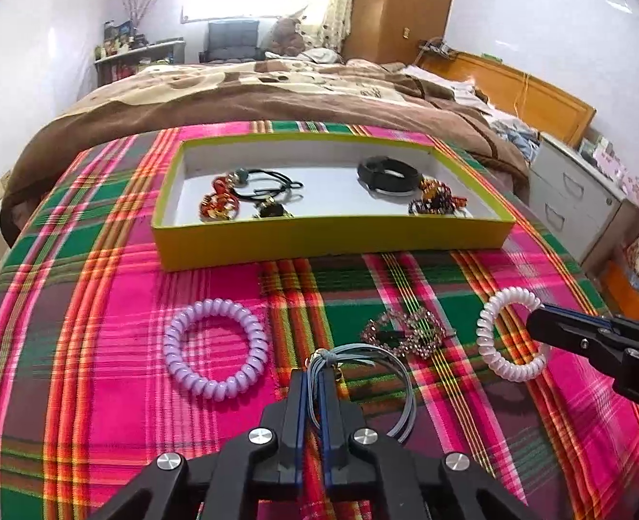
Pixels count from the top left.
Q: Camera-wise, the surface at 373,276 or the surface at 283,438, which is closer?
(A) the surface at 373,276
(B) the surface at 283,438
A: B
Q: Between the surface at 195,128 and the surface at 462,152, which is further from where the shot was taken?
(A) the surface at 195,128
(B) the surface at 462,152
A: B
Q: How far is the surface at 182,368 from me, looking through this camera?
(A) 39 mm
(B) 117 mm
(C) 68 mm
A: B
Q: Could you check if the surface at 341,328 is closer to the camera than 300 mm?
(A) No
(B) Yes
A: B
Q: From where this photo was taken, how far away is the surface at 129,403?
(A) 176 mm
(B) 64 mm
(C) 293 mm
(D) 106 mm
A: D
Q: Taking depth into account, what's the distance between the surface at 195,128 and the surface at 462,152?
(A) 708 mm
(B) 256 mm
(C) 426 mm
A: C
